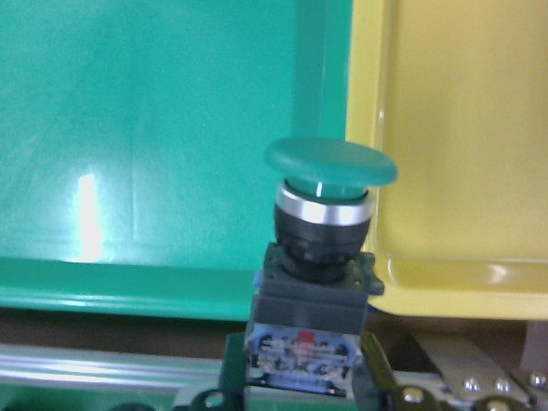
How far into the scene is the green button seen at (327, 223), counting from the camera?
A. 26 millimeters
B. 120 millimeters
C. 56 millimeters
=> B
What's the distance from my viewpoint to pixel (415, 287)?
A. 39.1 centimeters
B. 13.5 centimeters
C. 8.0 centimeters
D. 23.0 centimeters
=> D
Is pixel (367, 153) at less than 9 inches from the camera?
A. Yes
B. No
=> A
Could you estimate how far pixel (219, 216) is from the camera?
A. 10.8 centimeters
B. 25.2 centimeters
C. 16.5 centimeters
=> B
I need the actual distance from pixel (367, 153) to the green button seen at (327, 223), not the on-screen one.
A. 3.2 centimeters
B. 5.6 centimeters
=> A
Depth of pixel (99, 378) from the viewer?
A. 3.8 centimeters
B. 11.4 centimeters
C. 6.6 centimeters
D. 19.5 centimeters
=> D
